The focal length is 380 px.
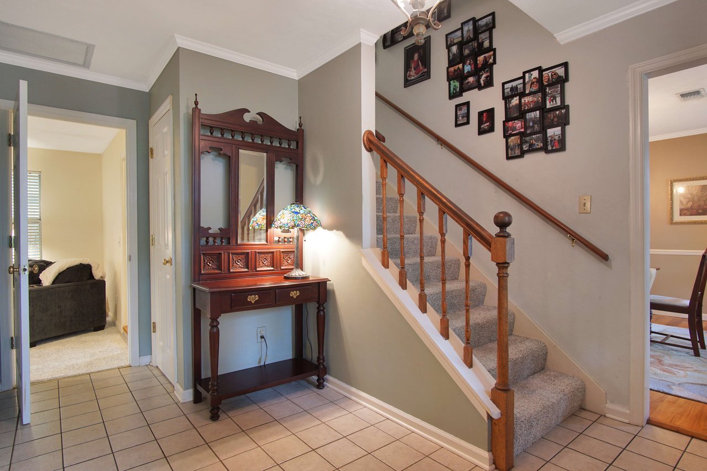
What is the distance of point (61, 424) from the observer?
7.47 ft

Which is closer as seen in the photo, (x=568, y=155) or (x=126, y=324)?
(x=568, y=155)

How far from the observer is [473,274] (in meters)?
3.07

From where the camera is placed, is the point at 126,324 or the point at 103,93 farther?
the point at 126,324

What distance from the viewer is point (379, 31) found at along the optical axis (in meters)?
2.57

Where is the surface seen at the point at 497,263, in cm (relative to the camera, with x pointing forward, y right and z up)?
(179, 68, -13)

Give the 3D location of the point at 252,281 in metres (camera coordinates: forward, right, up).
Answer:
(2.62, -0.69, -0.32)

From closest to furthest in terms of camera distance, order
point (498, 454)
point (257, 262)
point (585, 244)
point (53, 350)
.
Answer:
point (498, 454) → point (585, 244) → point (257, 262) → point (53, 350)

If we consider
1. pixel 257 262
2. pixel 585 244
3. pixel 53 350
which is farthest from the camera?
pixel 53 350

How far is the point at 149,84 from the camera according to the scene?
324cm

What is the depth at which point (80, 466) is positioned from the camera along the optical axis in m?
1.85

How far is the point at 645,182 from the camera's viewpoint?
2197mm

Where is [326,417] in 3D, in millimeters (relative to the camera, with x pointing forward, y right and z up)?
(2348, -168, -1116)

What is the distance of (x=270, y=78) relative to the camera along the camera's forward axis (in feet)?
9.98

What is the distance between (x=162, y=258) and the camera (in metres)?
3.00

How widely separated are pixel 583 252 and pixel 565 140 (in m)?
0.74

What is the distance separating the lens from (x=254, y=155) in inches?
114

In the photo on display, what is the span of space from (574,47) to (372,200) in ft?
5.32

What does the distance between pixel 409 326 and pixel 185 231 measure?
5.36 feet

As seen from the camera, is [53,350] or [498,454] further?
[53,350]

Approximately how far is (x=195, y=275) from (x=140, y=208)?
1.20m

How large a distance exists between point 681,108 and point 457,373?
14.2 feet

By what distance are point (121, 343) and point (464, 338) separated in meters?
3.61
